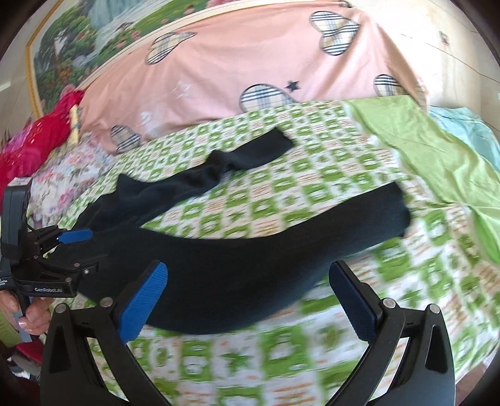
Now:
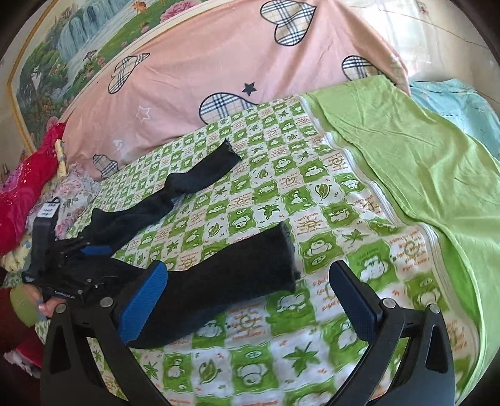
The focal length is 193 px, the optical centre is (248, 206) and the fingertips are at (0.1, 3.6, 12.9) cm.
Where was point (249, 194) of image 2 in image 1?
[315, 174]
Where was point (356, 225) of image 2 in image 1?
[414, 202]
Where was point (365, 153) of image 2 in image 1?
[405, 155]
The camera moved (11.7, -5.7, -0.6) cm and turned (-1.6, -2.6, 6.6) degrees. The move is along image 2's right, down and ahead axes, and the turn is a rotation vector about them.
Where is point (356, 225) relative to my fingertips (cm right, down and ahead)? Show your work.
Match in image 1: (414, 202)
Lens distortion: too large to triangulate
Estimated depth ≈ 18.3 cm
Right of the camera ≈ 11.7 cm
Down from the camera ≈ 2.0 cm
Offset = (right, down, depth) − fingertips = (11.7, 2.0, 18.3) − (0.1, 3.6, 12.9) = (11.6, -1.6, 5.4) cm
Between the fingers? no
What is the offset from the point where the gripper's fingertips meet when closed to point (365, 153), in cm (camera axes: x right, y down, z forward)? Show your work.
Match in image 1: (405, 155)
Lens distortion: too large to triangulate
Estimated depth ≈ 25.7 cm
Right of the camera ≈ 18.6 cm
Down from the camera ≈ -8.4 cm
Offset = (right, down, depth) − fingertips = (18.6, -8.4, 25.7) − (0.1, 3.6, 12.9) = (18.5, -12.0, 12.8) cm
Between the fingers? no
